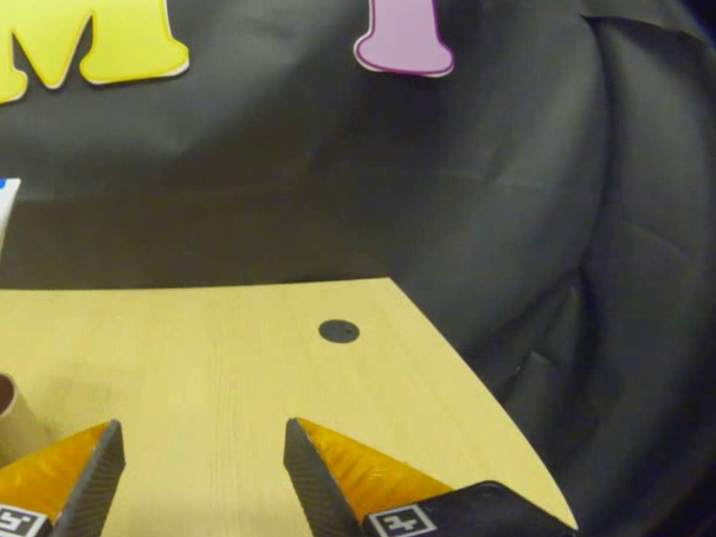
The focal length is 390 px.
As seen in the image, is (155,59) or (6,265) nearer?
(155,59)

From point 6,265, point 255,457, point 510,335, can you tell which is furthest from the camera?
point 510,335

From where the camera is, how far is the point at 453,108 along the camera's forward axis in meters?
0.519

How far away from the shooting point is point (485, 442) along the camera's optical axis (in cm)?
34.9

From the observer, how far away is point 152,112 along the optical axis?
15.46 inches

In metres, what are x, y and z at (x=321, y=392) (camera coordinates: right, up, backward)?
(-0.032, -0.149, -0.389)

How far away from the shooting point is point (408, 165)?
54.5 centimetres

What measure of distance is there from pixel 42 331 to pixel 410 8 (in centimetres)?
73.0

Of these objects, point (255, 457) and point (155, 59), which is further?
point (155, 59)

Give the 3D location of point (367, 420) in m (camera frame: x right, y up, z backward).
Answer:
(0.021, -0.172, -0.361)

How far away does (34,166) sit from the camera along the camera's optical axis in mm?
361

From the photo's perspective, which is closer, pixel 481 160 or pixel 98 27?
pixel 98 27

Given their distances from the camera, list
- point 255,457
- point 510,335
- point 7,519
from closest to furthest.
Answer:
point 7,519
point 255,457
point 510,335

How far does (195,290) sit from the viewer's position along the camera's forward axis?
54.1 centimetres

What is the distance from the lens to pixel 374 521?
0.246 feet

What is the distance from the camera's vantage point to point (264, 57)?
1.322 ft

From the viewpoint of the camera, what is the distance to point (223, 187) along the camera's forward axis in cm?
47.6

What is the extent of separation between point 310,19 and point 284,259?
0.401 metres

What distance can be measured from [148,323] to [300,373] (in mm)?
219

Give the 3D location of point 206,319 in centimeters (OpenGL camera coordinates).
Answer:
(-20.0, -8.0, -47.5)

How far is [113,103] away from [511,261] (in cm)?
71.7

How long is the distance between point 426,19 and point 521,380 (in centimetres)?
81.5

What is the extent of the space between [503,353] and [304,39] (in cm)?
77.6
